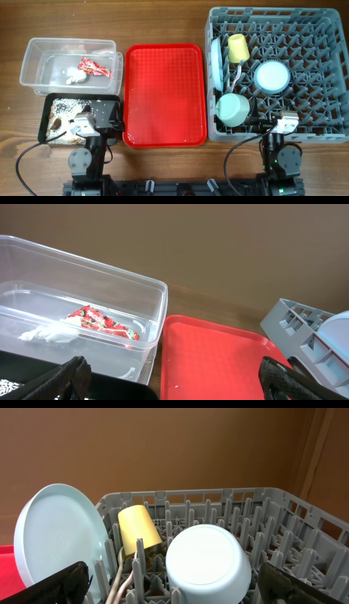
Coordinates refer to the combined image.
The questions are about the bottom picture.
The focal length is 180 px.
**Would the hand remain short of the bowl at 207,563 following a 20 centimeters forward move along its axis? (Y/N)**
N

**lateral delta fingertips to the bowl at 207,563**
41 millimeters right, roughly.

